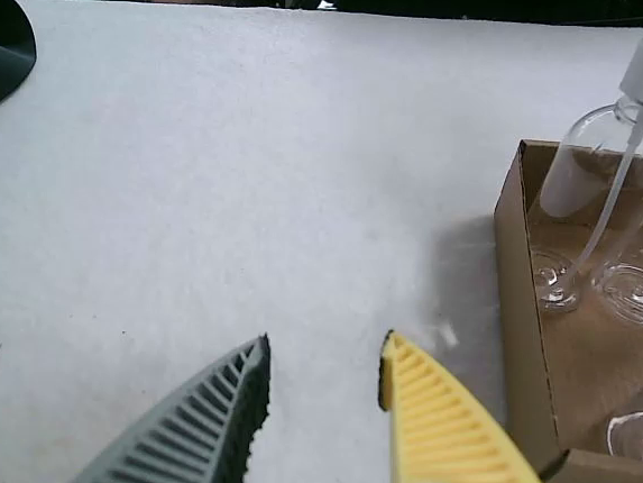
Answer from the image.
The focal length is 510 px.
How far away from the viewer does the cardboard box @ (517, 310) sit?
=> Roughly 21cm from the viewpoint.
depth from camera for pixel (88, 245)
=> The depth is 27cm.
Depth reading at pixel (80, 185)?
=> Somewhere near 30cm.
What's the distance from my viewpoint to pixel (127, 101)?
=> Its depth is about 35cm.
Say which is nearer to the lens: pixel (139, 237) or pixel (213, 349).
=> It looks like pixel (213, 349) is nearer.
